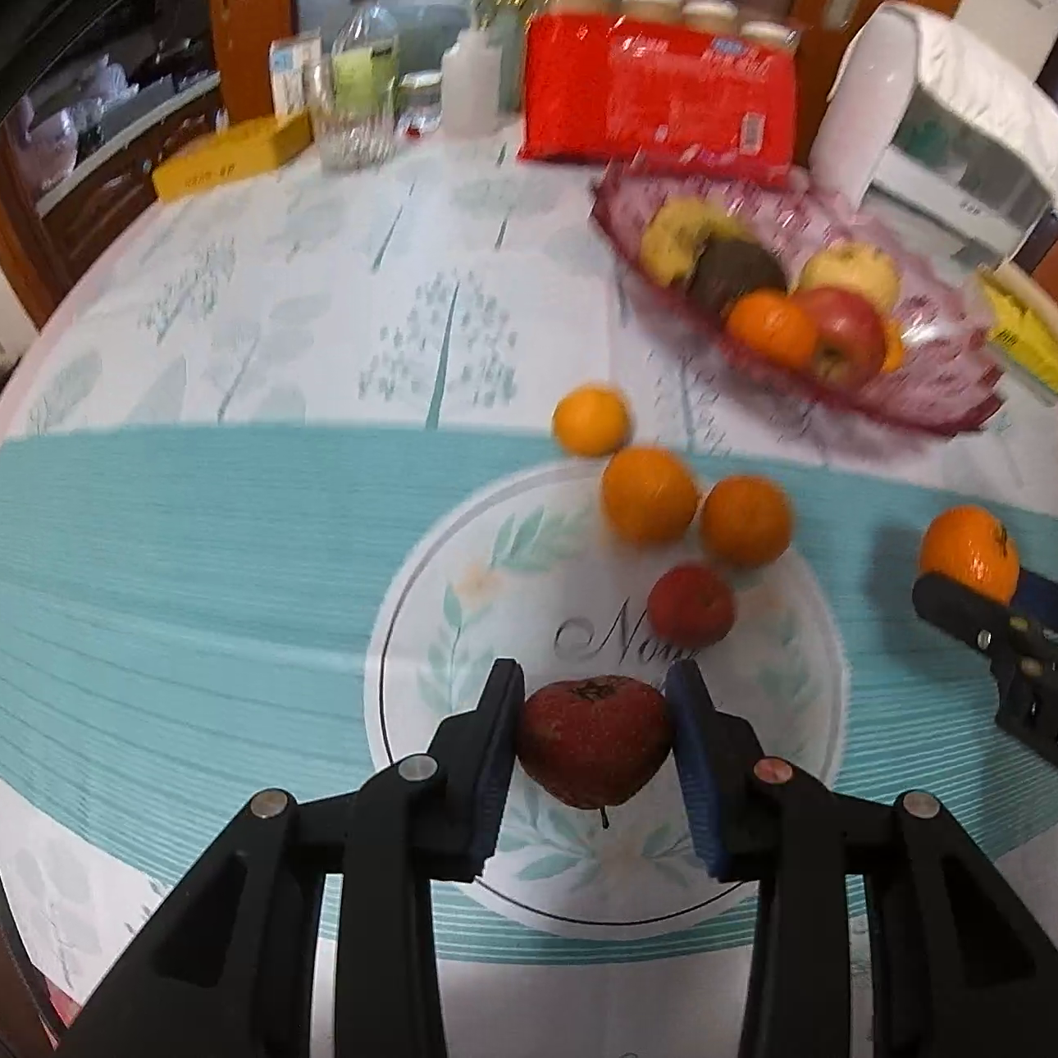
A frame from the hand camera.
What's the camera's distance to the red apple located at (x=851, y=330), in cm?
22.3cm
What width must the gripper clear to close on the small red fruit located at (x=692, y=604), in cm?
3.3cm
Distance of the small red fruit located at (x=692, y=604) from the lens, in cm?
18.2cm
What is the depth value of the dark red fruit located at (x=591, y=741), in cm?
9.8cm
